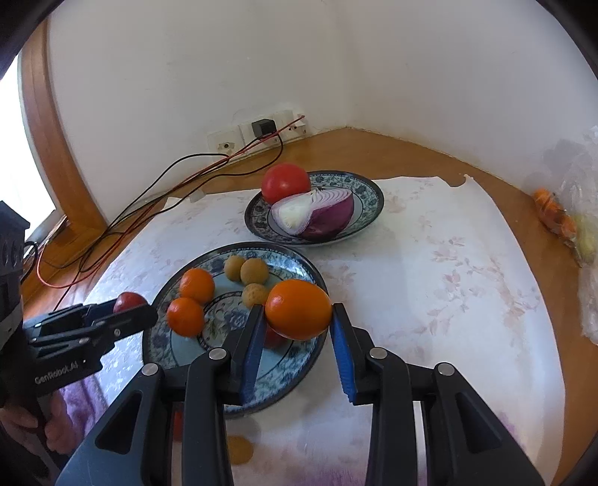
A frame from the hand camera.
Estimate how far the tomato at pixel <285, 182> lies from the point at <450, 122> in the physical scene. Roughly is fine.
383 mm
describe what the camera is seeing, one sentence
A black gripper holds an orange fruit above a patterned plate of small fruits on a wooden table, with a smaller plate holding a cut onion and a red tomato behind it.
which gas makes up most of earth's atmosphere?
Nitrogen
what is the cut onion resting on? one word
Plate
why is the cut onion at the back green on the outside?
It isn't green, the cut onion's outside is purple.
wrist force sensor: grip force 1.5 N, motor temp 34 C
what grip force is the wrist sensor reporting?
1.5 N
